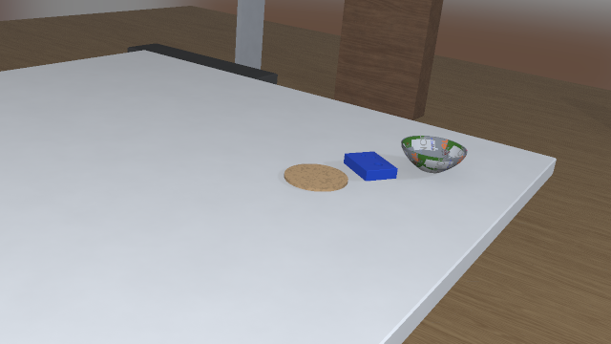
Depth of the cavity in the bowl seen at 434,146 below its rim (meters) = 0.03
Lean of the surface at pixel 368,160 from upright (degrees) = 90
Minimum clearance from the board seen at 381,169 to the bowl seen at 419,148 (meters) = 0.03
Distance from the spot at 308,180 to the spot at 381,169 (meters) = 0.10
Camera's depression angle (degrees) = 22
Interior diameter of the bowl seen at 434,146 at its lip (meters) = 0.09
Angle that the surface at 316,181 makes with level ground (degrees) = 0
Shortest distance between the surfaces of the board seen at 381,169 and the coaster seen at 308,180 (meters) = 0.02
